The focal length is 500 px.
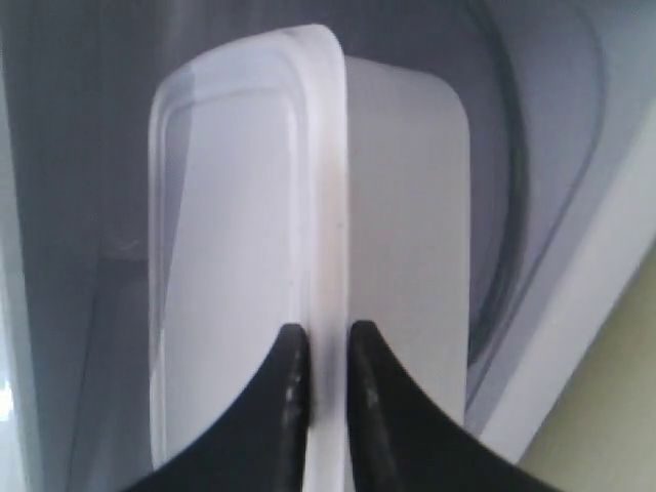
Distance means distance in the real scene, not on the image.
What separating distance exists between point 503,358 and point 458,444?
156 millimetres

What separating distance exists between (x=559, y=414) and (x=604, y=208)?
0.376 ft

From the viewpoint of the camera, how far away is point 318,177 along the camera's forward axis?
0.12 meters

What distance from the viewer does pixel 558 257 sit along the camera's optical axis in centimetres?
18.7

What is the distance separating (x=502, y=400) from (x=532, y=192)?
0.290ft

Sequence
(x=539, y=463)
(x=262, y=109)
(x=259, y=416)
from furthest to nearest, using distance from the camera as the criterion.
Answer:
(x=539, y=463)
(x=262, y=109)
(x=259, y=416)

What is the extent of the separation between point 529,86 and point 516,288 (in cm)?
8.0

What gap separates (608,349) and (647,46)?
123mm

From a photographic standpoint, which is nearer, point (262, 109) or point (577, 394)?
point (262, 109)

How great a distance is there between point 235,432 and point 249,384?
0.57 inches

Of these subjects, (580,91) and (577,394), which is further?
(577,394)

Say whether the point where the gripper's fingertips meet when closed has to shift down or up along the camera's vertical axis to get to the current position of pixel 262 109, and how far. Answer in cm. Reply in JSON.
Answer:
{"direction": "up", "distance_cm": 6.5}

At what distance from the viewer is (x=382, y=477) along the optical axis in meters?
0.07

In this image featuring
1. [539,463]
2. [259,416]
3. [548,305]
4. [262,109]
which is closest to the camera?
[259,416]

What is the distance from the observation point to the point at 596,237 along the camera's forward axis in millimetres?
176

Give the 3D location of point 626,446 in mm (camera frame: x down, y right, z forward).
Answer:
(89, 121, 205)

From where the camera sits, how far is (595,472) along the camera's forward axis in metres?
0.22

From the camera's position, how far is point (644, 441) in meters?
0.20

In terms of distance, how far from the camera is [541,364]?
0.21 meters

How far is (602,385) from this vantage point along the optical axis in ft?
0.71

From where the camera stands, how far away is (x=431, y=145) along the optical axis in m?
0.16

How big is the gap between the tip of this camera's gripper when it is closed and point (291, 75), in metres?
0.07

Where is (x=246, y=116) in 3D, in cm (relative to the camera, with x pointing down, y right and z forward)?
(-3.3, -2.4, 15.6)

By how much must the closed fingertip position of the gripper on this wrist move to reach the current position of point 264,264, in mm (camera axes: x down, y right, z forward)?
(-20, -18, 29)

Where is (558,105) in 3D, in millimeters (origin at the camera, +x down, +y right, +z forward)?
(-43, 85, 186)

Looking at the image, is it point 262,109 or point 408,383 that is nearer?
point 408,383

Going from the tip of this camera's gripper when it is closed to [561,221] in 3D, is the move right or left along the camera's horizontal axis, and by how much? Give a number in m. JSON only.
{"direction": "right", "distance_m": 0.087}
